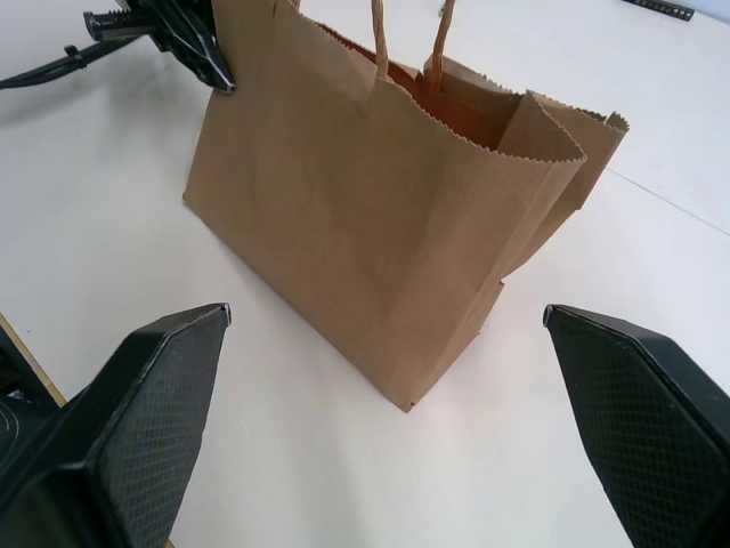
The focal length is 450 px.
The depth of the spot at pixel (424, 215) is 0.17 m.
The range from the camera to the spot at pixel (346, 220) is 0.20 m.
From the spot at pixel (381, 127) to the spot at pixel (580, 408) it is 0.12 m.
Looking through the camera, the spot at pixel (421, 434) is about 0.23 m away.
The range from the camera to the spot at pixel (266, 43) is 0.20 m.
The vector from the spot at pixel (266, 43) to the spot at pixel (368, 220) has a length of 0.09 m.
Measured from the camera, the farther of the spot at pixel (580, 408) and the spot at pixel (381, 127) is the spot at pixel (381, 127).
The distance between the lens and the spot at pixel (368, 220) is 0.19 m.
